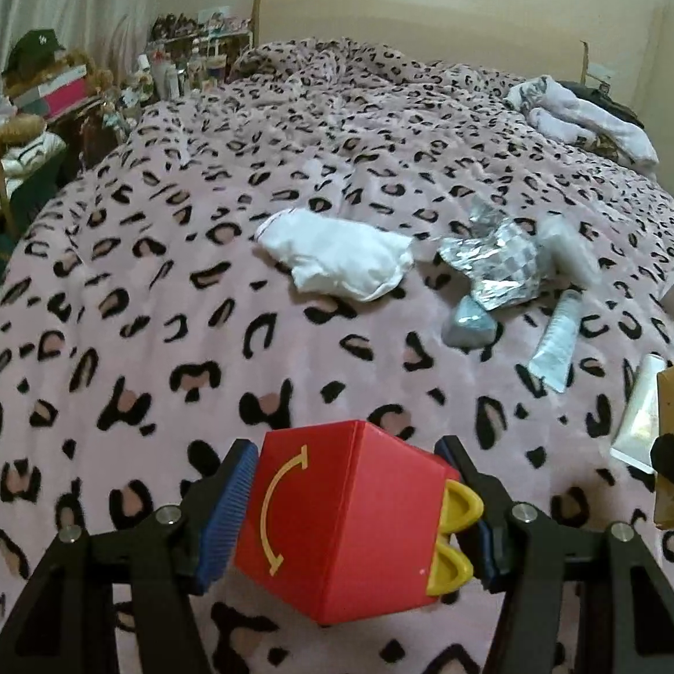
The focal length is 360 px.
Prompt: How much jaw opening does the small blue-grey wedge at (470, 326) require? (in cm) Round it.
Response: It measures about 4 cm.

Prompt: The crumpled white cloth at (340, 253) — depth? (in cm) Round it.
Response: It's about 26 cm away.

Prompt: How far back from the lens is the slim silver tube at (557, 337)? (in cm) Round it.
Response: I'd say 26 cm.

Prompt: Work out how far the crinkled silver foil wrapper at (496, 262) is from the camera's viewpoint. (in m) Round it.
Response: That's 0.27 m.

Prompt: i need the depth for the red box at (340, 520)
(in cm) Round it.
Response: Somewhere near 7 cm.

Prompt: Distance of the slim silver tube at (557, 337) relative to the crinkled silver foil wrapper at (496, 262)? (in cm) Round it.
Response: They're about 8 cm apart.

